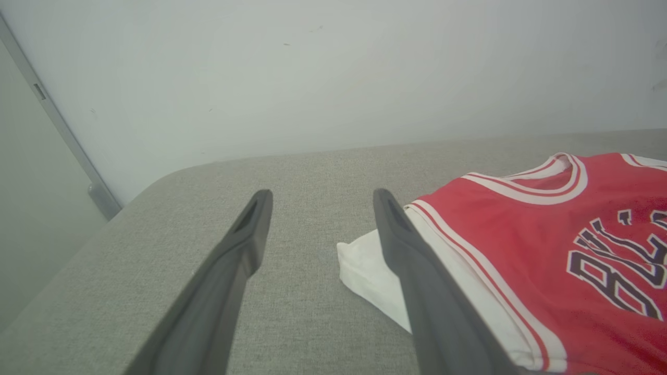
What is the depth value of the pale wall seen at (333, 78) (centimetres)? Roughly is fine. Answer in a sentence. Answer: Along the camera's viewing axis, the pale wall seen at (333, 78) is 56 centimetres out.
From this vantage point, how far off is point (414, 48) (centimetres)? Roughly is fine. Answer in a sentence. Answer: Point (414, 48) lies at roughly 52 centimetres from the camera.
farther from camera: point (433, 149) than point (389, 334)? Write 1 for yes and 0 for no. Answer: 1
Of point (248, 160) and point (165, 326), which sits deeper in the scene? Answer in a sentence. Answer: From the camera's viewpoint, the farther of point (248, 160) and point (165, 326) is point (248, 160).
